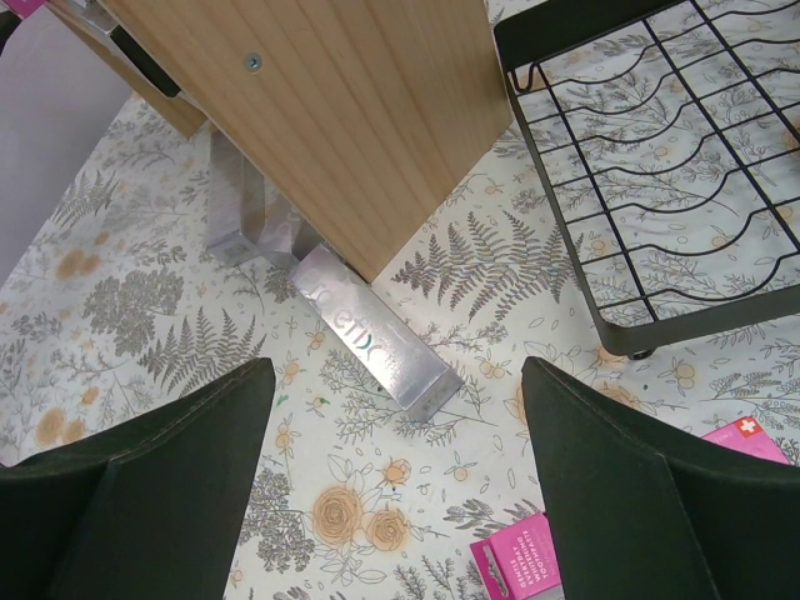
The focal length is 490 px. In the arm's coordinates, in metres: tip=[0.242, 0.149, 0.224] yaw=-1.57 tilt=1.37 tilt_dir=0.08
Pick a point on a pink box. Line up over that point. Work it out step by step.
Pink box: at (743, 436)
Spot straight below the gripper: (520, 474)
Offset right in the picture ≈ 0.123 m
Offset up in the picture ≈ 0.006 m
Picture right, in the arm's axes = (cos(yaw), sin(yaw)) = (cos(-1.57), sin(-1.57)) = (0.001, -1.000)
Picture up, in the arm's axes = (-sin(yaw), cos(yaw)) = (1.000, 0.001)
Move = offset right * picture right + offset up * picture up = 0.123 * (0.001, -1.000) + 0.006 * (1.000, 0.001) = (0.006, -0.123) m
Target = tip + move = (0.242, 0.149) + (0.006, -0.123) = (0.248, 0.026) m
Distance to move = sqrt(0.006^2 + (-0.123)^2) = 0.123 m
Lined up to begin with (within 0.02 m)? 0.123 >= 0.02, so no
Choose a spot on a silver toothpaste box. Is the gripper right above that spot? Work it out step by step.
Silver toothpaste box: at (398, 359)
Spot straight below the gripper: (520, 474)
Offset right in the picture ≈ -0.070 m
Offset up in the picture ≈ 0.076 m
Picture right, in the arm's axes = (cos(yaw), sin(yaw)) = (cos(-1.57), sin(-1.57)) = (0.001, -1.000)
Picture up, in the arm's axes = (-sin(yaw), cos(yaw)) = (1.000, 0.001)
Move = offset right * picture right + offset up * picture up = -0.070 * (0.001, -1.000) + 0.076 * (1.000, 0.001) = (0.076, 0.070) m
Target = tip + move = (0.242, 0.149) + (0.076, 0.070) = (0.318, 0.219) m
Distance to move = sqrt(0.076^2 + 0.070^2) = 0.103 m
Lined up (within 0.02 m)? 0.103 >= 0.02, so no
